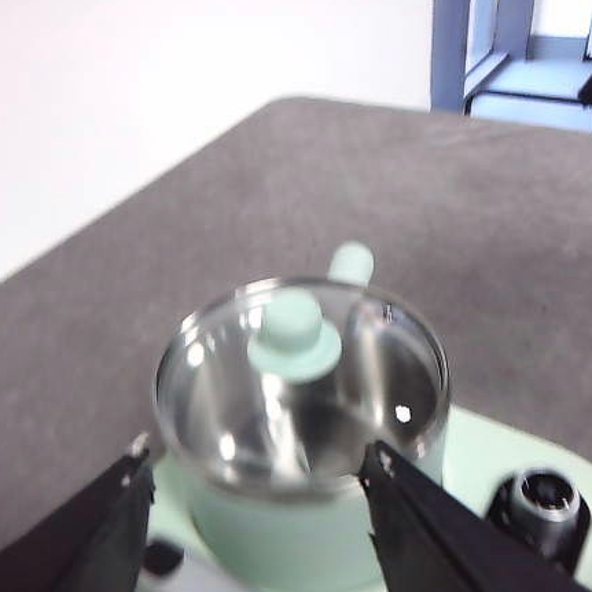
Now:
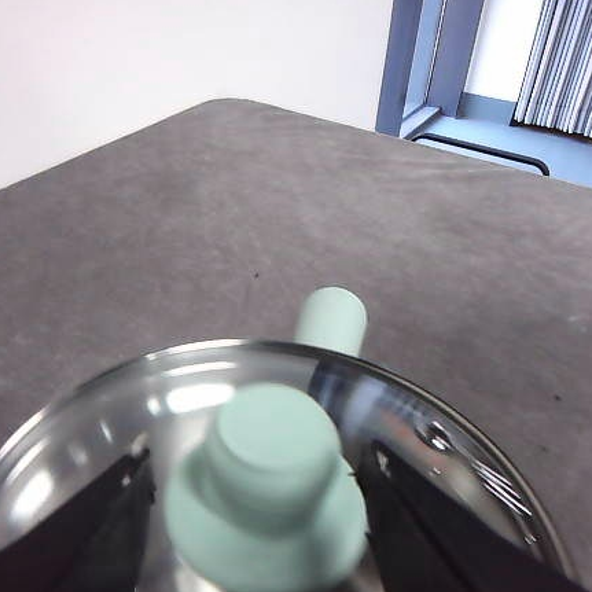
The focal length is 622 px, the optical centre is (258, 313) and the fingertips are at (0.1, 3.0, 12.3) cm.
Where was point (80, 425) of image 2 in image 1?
[210, 326]
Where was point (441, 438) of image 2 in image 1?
[390, 318]
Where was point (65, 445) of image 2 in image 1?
[205, 334]
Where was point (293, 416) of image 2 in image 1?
[300, 302]
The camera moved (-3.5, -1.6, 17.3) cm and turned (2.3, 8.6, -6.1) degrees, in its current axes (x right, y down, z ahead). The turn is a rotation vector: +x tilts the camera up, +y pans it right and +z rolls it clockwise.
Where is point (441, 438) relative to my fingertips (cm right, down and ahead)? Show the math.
In image 1: (390, 318)
Lens distortion: small
Corrected for the turn = (390, 318) rotated by (-2.3, -8.6, 6.1) degrees = (292, 351)
Disparity in x = 292 - 441 = -149 px
Pixels from centre = 292 - 258 = 34 px
Depth = (focal length · move right - pixels from centre · move ahead) / disparity = (622 · (-3.5) - 34 · 17.3) / (-149) = (-2177 - 588.2) / (-149) = -2765.2 / (-149) = 18.6 cm
Right of the camera = (x - centre x) · depth / focal length = (441 - 258) · 18.6 / 622 = 5.5 cm
Down from the camera = (y - centre y) · depth / focal length = (438 - 313) · 18.6 / 622 = 3.7 cm
Offset = (right, down, depth) - fingertips = (5.5, 3.7, 18.6) - (0.1, 3.0, 12.3) = (5.4, 0.7, 6.3) cm
Would closing now pinch that exact spot? no
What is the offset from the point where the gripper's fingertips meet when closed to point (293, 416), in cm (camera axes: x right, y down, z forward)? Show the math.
In image 1: (300, 302)
Lens distortion: small
Corrected for the turn = (300, 302) rotated by (-2.3, -8.6, 6.1) degrees = (206, 327)
Disparity in y = 327 - 416 = -89 px
Pixels from centre = 327 - 313 = 14 px
Depth = (focal length · move down - pixels from centre · move ahead) / disparity = (622 · (-1.6) - 14 · 17.3) / (-89) = (-995.2 - 242.2) / (-89) = -1237.4 / (-89) = 13.9 cm
Right of the camera = (x - centre x) · depth / focal length = (293 - 258) · 13.9 / 622 = 0.8 cm
Down from the camera = (y - centre y) · depth / focal length = (416 - 313) · 13.9 / 622 = 2.3 cm
Offset = (right, down, depth) - fingertips = (0.8, 2.3, 13.9) - (0.1, 3.0, 12.3) = (0.7, -0.7, 1.6) cm
Would closing now pinch that exact spot? no
